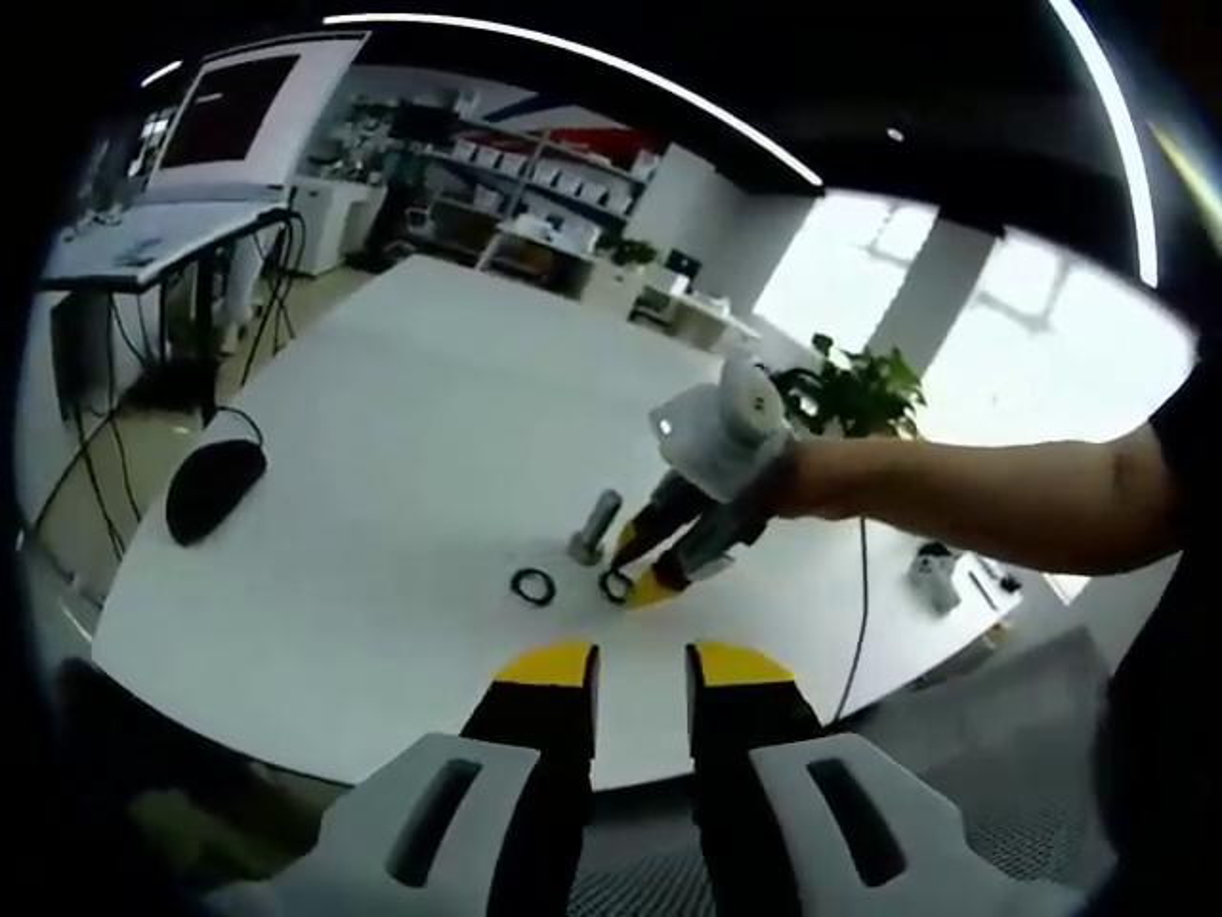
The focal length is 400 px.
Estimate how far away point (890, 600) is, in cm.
52.9
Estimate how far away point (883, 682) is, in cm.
35.7
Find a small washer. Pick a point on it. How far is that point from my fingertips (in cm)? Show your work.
Where the fingertips would meet: pixel (627, 619), depth ~ 12.4 cm
Small washer: pixel (541, 597), depth ~ 28.7 cm
Ahead = object depth - fingertip depth = 28.7 - 12.4 = 16.3 cm
Right of the fingertips ~ -6.8 cm
Down from the fingertips ~ 5.0 cm
Straight-line distance = sqrt(ahead**2 + right**2 + down**2) = sqrt(16.3**2 + (-6.8)**2 + 5.0**2) = 18.4 cm
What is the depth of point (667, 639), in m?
0.306
